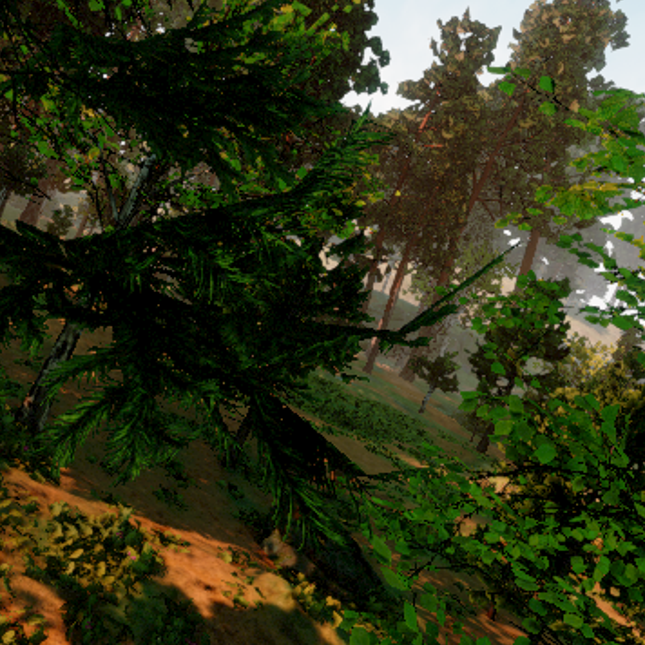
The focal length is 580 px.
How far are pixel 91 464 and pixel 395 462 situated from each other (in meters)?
17.3

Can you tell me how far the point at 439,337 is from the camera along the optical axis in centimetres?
8236

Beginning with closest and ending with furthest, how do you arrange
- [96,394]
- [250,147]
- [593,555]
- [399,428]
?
1. [96,394]
2. [250,147]
3. [593,555]
4. [399,428]

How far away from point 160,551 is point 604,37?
77816 mm

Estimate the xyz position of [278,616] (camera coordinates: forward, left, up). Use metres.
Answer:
(9.24, 0.74, -4.31)

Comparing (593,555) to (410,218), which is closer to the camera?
(593,555)

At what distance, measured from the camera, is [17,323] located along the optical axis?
9.25ft

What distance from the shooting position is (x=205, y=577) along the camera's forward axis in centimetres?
950

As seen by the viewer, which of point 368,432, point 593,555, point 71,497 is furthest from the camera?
point 368,432

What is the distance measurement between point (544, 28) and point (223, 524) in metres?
63.8

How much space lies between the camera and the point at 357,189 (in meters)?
55.7

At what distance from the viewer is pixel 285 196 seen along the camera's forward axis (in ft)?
9.35

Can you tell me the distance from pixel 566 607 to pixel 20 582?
7.58 metres

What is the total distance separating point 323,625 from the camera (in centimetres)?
938

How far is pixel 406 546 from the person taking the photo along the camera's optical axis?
2.92 metres

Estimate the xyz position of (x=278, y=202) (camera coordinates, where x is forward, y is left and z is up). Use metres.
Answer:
(2.89, 0.23, 0.62)

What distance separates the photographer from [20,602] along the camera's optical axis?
7377mm

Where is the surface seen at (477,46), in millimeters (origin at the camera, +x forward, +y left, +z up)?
(57653, -15255, 27873)

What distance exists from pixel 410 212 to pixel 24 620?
54.4 metres

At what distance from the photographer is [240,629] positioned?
346 inches

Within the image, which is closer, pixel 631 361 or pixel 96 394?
pixel 96 394

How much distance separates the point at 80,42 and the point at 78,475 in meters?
9.41

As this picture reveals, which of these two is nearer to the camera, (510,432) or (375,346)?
(510,432)
